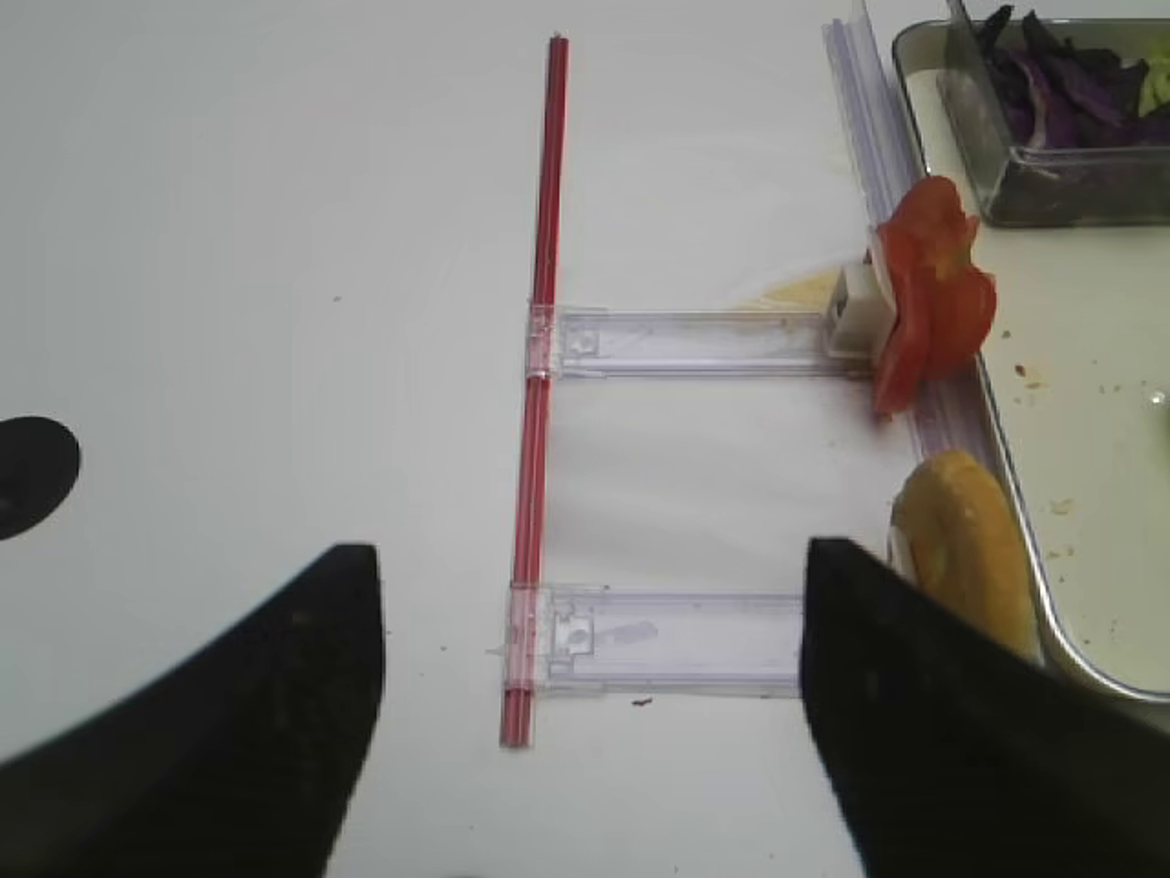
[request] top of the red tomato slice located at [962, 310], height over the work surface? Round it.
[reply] Its top is 2 inches up.
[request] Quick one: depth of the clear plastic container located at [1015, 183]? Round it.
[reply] Around 16 inches.
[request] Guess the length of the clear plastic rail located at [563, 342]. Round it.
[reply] 5 inches.
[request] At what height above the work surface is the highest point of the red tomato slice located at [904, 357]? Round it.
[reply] It reaches 2 inches.
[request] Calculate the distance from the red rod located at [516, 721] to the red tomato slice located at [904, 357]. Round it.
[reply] It's about 8 inches.
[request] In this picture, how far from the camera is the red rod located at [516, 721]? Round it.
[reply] Depth: 13 inches.
